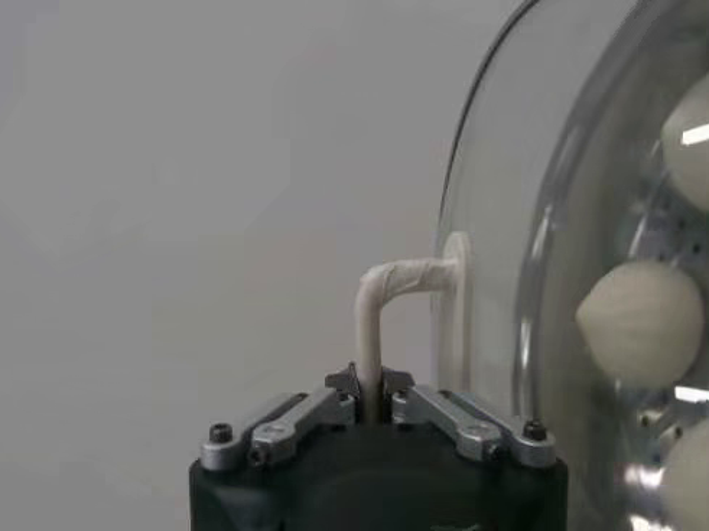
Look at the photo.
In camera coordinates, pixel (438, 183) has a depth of 583 mm.
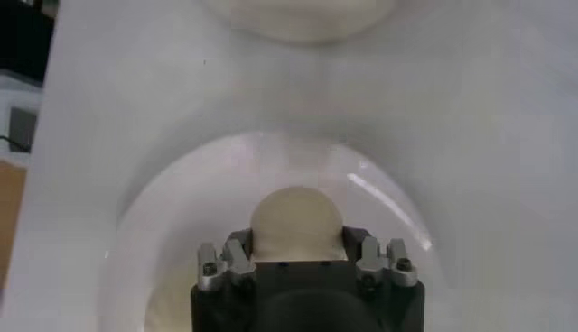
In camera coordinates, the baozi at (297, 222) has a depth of 231 mm.
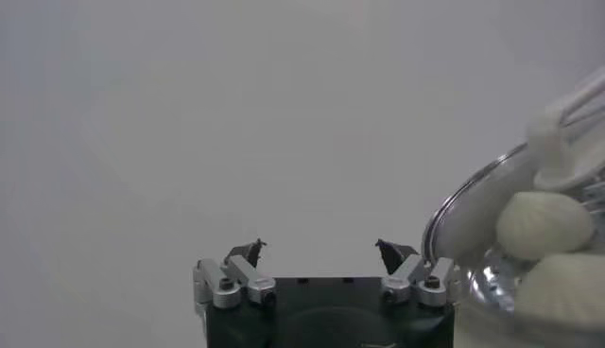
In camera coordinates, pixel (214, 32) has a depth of 480 mm.
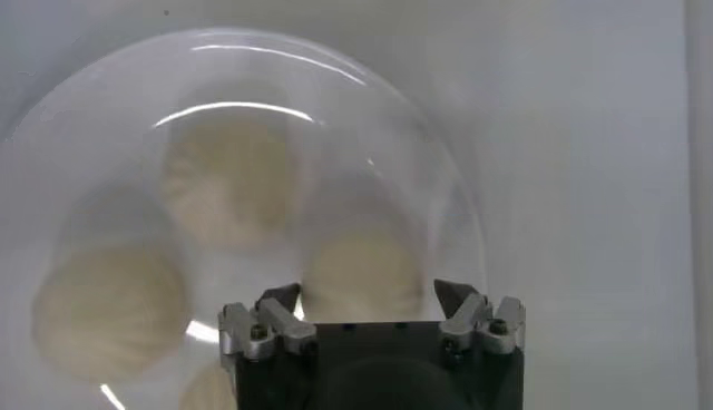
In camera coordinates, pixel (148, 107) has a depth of 235 mm.
